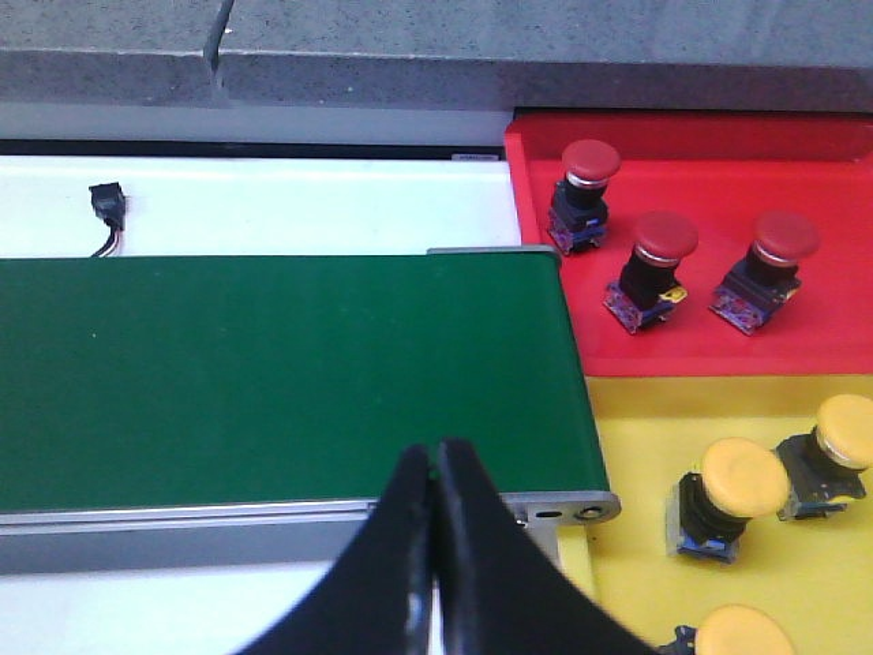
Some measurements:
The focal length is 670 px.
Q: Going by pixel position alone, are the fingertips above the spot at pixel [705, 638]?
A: Yes
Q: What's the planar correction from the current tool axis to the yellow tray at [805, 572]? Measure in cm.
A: Right by 18.7 cm; down by 17.6 cm
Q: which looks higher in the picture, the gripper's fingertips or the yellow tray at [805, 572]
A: The gripper's fingertips
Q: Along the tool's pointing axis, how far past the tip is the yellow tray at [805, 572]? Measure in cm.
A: 18.2 cm
